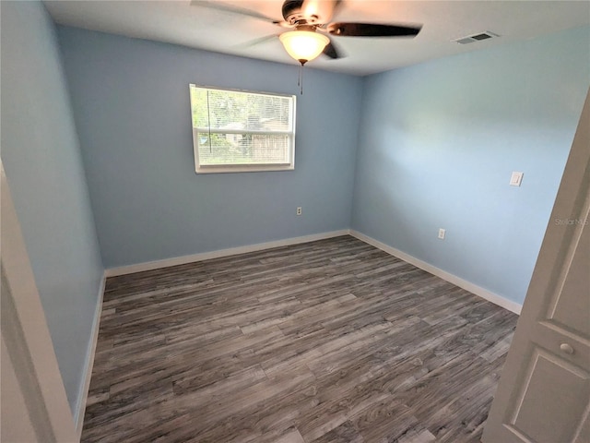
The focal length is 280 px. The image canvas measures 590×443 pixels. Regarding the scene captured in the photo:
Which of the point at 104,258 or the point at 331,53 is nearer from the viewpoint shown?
the point at 331,53

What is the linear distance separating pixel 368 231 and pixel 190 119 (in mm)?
2841

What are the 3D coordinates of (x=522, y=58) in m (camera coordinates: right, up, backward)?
(1.90, 1.36, -2.34)

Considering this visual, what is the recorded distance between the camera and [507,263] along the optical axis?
8.71 ft

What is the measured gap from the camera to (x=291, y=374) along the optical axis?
187 cm

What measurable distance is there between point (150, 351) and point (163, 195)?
166cm

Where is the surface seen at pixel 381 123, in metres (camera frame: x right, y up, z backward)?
(1.16, 1.32, -3.76)

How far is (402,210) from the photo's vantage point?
11.9 ft

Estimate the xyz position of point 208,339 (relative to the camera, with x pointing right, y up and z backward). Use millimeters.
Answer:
(-672, -916, -2178)

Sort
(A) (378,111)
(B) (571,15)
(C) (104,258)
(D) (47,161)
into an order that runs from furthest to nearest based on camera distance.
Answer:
1. (A) (378,111)
2. (C) (104,258)
3. (B) (571,15)
4. (D) (47,161)

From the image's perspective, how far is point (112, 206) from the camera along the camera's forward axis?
2.88 metres

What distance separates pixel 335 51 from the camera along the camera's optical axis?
2.23 m

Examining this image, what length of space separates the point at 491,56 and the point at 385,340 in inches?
105

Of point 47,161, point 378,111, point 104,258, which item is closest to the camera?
point 47,161

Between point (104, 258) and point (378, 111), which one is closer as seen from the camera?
point (104, 258)

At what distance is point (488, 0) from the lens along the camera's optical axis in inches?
65.2

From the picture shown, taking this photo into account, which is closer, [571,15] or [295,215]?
[571,15]

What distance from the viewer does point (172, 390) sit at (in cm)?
173

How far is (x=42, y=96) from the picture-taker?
5.39 ft

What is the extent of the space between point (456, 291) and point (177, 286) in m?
2.93

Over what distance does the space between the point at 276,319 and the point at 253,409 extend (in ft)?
2.73

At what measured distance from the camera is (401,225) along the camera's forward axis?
3684 millimetres

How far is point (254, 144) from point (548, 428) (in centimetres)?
332
